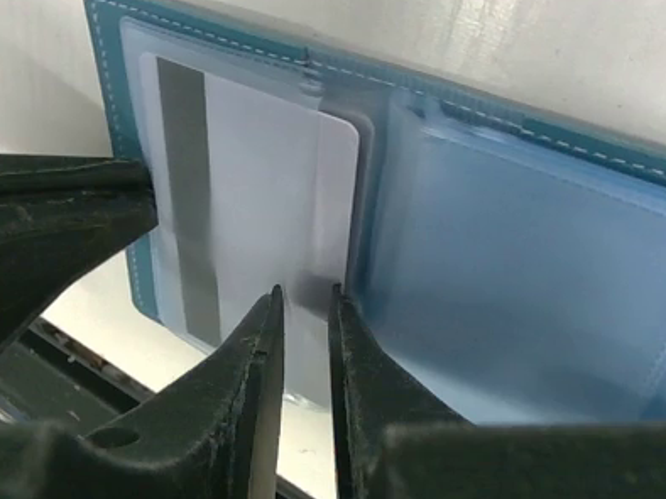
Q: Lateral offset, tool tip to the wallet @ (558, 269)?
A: right 4.8 cm
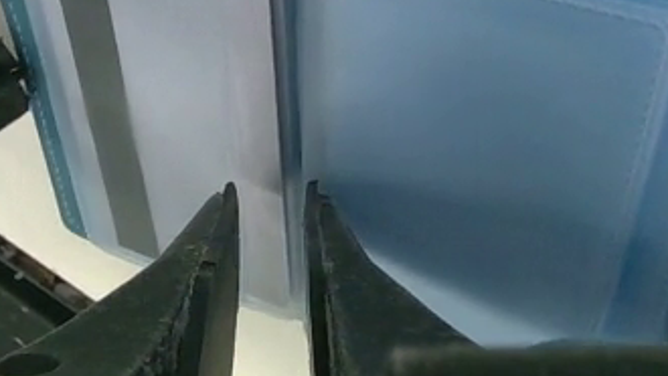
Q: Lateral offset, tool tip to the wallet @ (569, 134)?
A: right 4.6 cm
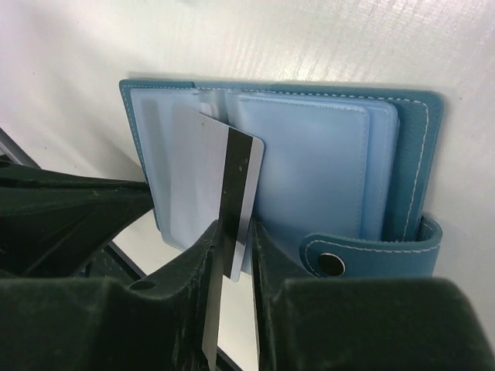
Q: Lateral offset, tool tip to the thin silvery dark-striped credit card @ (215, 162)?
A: left 1.0 cm
